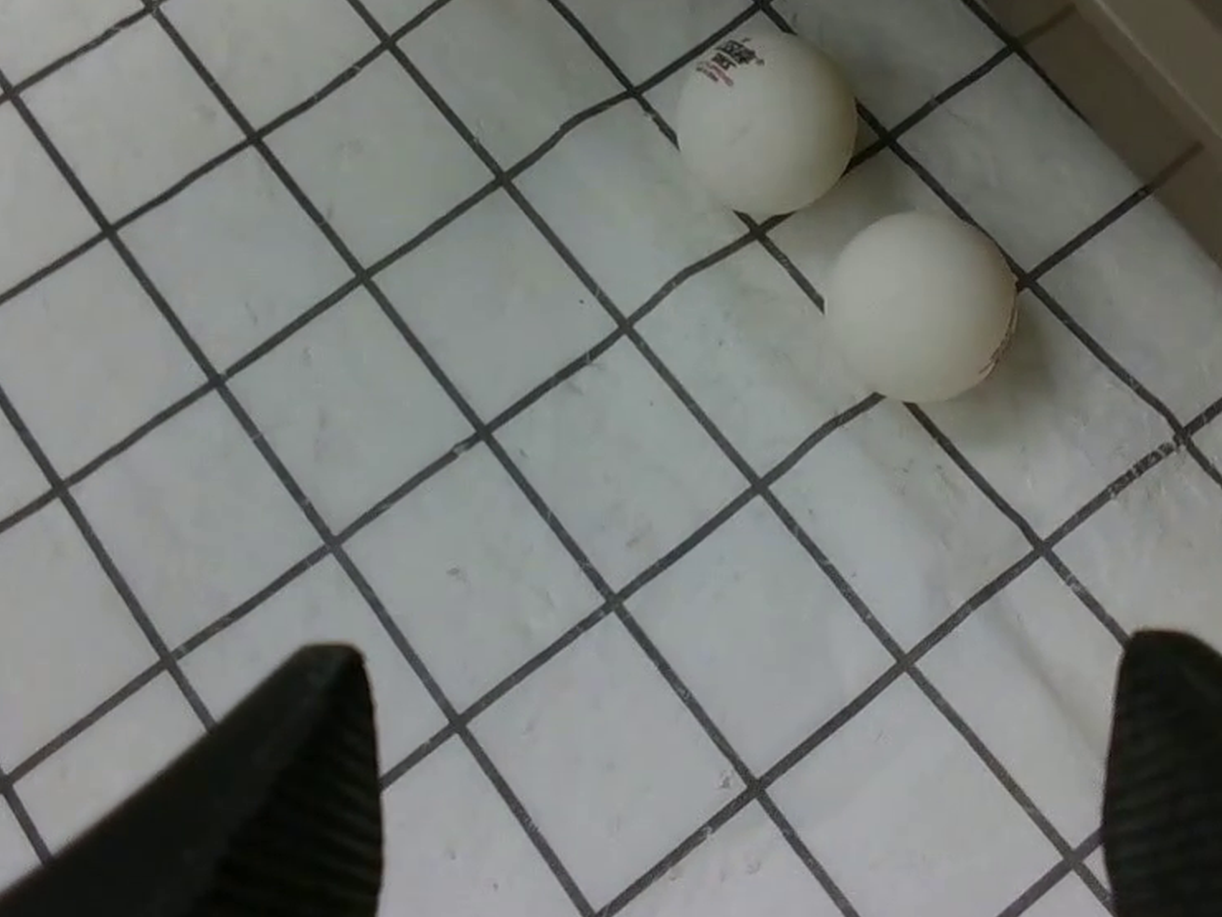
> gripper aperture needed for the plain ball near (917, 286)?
3.9 cm
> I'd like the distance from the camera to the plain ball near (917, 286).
30.3 cm
